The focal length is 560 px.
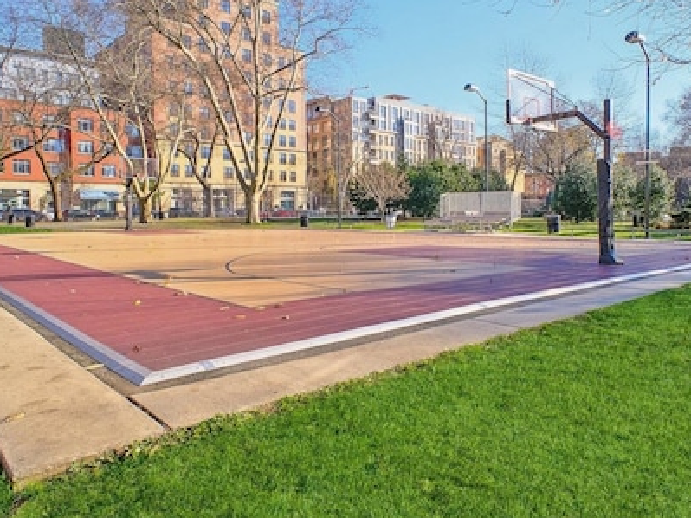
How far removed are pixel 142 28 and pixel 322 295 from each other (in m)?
29.5

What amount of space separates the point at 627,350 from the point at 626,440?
1.93 metres

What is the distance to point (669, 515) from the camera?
237 cm

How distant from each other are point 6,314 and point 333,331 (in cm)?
407

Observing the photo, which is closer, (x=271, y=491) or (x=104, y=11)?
(x=271, y=491)

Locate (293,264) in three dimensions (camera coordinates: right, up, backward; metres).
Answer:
(-1.10, -0.09, -12.44)

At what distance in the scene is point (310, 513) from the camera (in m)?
2.55

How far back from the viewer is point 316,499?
2.65 m

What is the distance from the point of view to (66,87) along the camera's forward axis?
37.5 meters

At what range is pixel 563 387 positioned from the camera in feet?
12.8

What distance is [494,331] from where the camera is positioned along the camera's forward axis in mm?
5596

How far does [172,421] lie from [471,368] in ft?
7.27

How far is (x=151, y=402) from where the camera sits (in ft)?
12.6

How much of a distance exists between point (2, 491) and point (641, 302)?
6805 millimetres

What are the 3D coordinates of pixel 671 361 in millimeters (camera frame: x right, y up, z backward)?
(2675, -837, -4420)

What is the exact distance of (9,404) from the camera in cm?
387

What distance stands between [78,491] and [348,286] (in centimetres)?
627

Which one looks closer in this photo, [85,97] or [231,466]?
[231,466]

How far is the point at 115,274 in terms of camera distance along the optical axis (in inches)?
431

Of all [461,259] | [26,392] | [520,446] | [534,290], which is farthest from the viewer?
[461,259]

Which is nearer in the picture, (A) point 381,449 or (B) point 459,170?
(A) point 381,449

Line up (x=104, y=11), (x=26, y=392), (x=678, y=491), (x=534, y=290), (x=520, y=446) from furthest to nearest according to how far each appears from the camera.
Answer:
1. (x=104, y=11)
2. (x=534, y=290)
3. (x=26, y=392)
4. (x=520, y=446)
5. (x=678, y=491)

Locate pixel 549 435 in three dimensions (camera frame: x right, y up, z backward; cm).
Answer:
(117, -101, -316)
